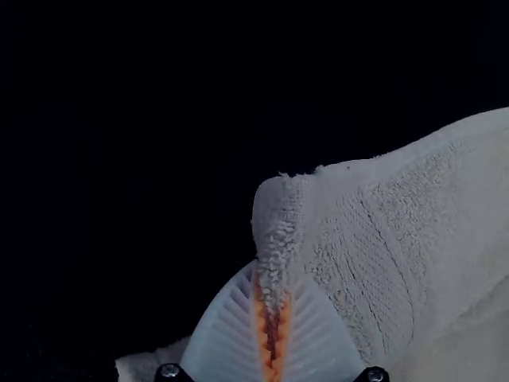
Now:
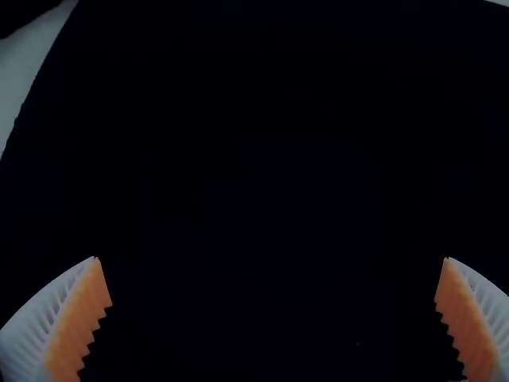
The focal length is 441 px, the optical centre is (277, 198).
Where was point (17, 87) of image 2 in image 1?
out of view
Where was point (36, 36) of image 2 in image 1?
out of view
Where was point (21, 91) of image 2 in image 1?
out of view
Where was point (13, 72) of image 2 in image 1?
out of view
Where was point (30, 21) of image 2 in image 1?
out of view
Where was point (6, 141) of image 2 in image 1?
out of view
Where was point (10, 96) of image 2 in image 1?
out of view
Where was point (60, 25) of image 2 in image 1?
out of view
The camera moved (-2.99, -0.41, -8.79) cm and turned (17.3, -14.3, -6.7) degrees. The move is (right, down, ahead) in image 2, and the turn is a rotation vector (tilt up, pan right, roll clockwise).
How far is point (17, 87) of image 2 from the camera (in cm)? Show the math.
In image 1: out of view, so can't triangulate
Depth: about 44.4 cm
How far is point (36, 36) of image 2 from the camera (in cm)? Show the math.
In image 1: out of view, so can't triangulate
Depth: about 51.6 cm
